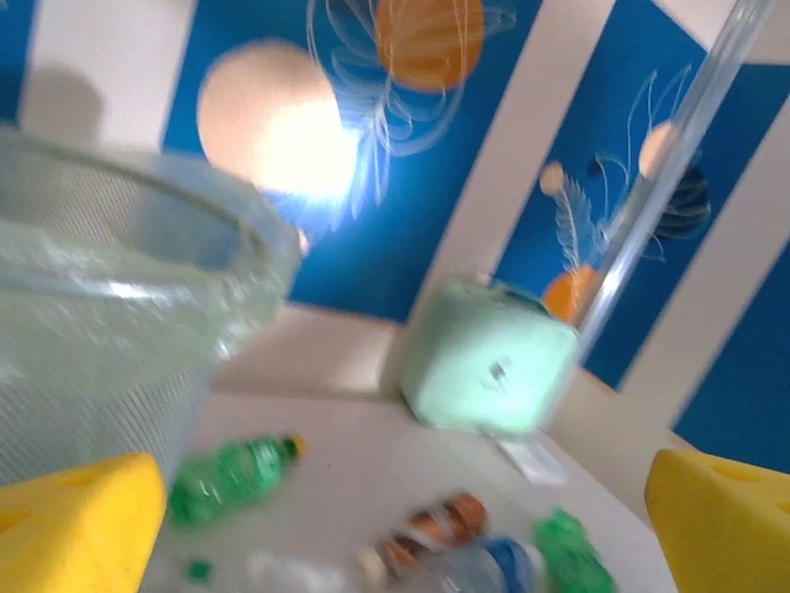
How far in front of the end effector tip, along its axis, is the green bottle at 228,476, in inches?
10.0 in.

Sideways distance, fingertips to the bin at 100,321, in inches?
4.7 in to the left.

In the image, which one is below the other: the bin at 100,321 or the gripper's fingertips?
The gripper's fingertips.

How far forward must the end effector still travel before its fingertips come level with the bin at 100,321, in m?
0.097 m.

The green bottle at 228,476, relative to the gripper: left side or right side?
Left.

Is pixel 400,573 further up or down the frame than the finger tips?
Down.

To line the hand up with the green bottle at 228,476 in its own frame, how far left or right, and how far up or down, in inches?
6.1 in to the left, then 10.5 in down.

